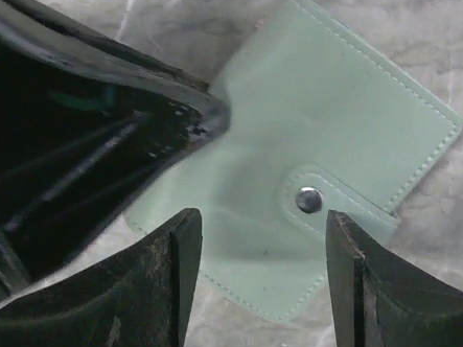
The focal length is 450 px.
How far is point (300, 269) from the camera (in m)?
0.184
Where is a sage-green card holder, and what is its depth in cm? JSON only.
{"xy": [341, 133], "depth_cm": 16.6}
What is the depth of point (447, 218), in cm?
17.3
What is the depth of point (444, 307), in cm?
6.9
